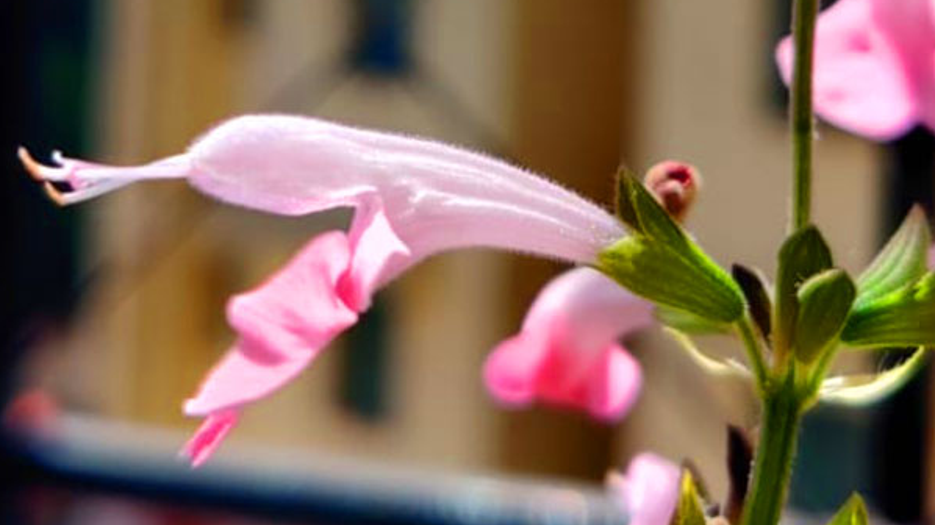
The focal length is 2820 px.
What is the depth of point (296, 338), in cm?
14.4
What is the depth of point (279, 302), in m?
0.144
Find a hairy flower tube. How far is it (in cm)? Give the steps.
Location: (351, 260)
Endpoints: (64, 203), (602, 208)
Size in pixels = sqrt((602 - 64)^2 + (208 - 203)^2) = 538 px
Actual size: about 2.9 cm
Distance from the camera = focal length * actual size / size in pixels = 2820 * 2.9 / 538 = 15.2 cm
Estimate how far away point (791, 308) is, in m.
0.143
